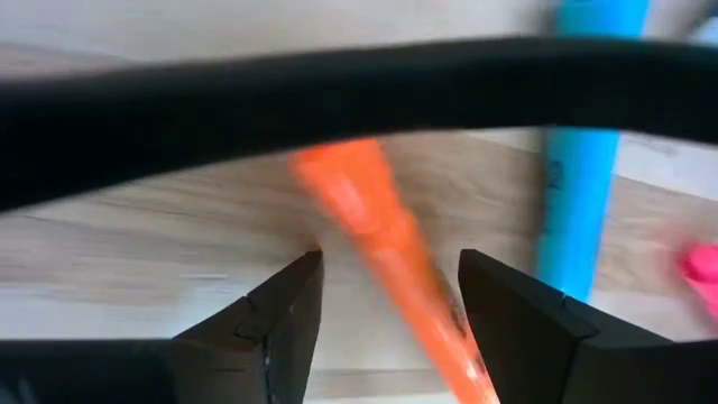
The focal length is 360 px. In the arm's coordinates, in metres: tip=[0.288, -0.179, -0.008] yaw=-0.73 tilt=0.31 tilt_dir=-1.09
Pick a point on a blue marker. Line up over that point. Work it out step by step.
Blue marker: at (581, 147)
Spot straight below the gripper: (394, 268)
Offset right in the picture ≈ 0.051 m
Offset up in the picture ≈ 0.035 m
Picture right, in the arm's axes = (cos(yaw), sin(yaw)) = (cos(-0.73), sin(-0.73)) = (0.745, -0.667)
Picture up, in the arm's axes = (-sin(yaw), cos(yaw)) = (0.667, 0.745)
Move = offset right * picture right + offset up * picture up = 0.051 * (0.745, -0.667) + 0.035 * (0.667, 0.745) = (0.061, -0.008) m
Goal = tip + move = (0.288, -0.179) + (0.061, -0.008) = (0.349, -0.187) m
Distance to move = sqrt(0.061^2 + (-0.008)^2) = 0.062 m
Already lined up (within 0.02 m)? 0.062 >= 0.02, so no
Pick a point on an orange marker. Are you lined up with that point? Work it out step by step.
Orange marker: at (342, 170)
Spot straight below the gripper: (394, 268)
Offset right in the picture ≈ -0.015 m
Offset up in the picture ≈ 0.033 m
Picture right, in the arm's axes = (cos(yaw), sin(yaw)) = (cos(-0.73), sin(-0.73)) = (0.745, -0.667)
Picture up, in the arm's axes = (-sin(yaw), cos(yaw)) = (0.667, 0.745)
Move = offset right * picture right + offset up * picture up = -0.015 * (0.745, -0.667) + 0.033 * (0.667, 0.745) = (0.011, 0.035) m
Goal = tip + move = (0.288, -0.179) + (0.011, 0.035) = (0.299, -0.144) m
Distance to move = sqrt(0.011^2 + 0.035^2) = 0.037 m
Lined up (within 0.02 m)? 0.037 >= 0.02, so no
